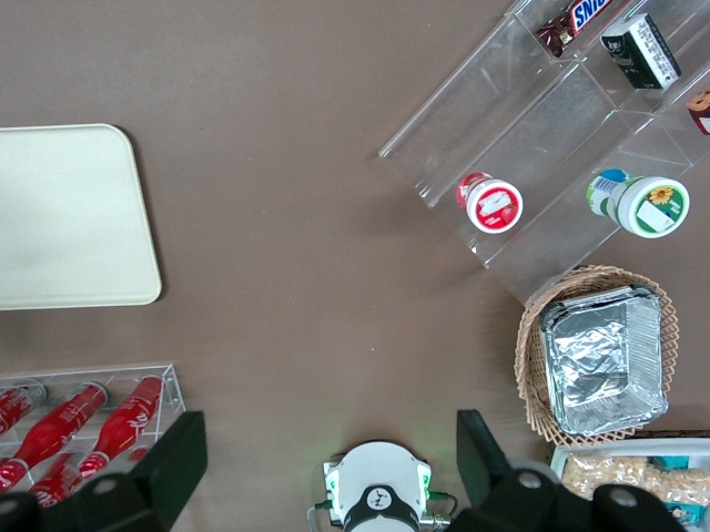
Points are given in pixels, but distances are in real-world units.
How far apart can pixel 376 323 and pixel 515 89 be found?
37.4 cm

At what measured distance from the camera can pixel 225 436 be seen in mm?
740

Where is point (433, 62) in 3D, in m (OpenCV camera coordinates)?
(0.089, -0.251, 0.553)

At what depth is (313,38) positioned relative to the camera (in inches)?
21.37

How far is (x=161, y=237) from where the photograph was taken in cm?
62.4

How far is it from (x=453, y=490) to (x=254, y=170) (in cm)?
67.0

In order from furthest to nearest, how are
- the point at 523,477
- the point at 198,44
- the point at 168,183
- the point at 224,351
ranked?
1. the point at 224,351
2. the point at 168,183
3. the point at 198,44
4. the point at 523,477

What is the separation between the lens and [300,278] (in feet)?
2.116

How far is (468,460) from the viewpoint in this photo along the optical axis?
125mm

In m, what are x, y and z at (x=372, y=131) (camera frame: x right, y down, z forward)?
(0.014, -0.173, 0.579)

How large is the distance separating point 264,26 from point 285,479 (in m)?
0.708

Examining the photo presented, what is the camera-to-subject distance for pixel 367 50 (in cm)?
54.7

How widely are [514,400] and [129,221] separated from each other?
0.649 m

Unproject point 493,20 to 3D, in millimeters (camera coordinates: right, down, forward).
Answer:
(159, -295, 538)

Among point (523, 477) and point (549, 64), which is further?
point (549, 64)

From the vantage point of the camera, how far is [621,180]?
0.421 m

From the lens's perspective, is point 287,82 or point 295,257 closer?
point 287,82

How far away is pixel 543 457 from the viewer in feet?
2.604

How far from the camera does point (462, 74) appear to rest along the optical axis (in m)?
0.553

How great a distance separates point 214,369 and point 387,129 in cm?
45.3

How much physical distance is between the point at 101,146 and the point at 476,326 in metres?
0.581

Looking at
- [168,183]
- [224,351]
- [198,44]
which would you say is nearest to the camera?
[198,44]
